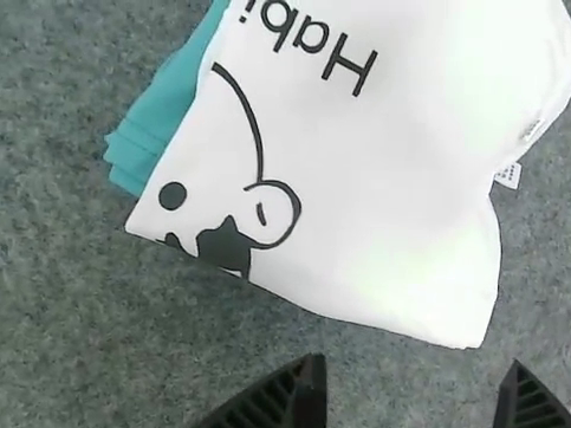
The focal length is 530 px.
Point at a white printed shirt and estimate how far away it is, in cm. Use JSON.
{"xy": [363, 177], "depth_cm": 21.0}
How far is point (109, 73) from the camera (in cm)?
24.4
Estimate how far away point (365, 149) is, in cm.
21.1
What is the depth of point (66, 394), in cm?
23.4
